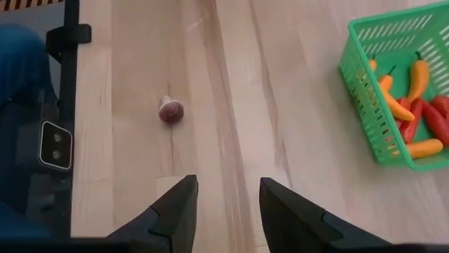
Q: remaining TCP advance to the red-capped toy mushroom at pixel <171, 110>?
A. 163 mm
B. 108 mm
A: A. 163 mm
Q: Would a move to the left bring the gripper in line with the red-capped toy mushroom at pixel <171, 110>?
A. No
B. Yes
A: B. Yes
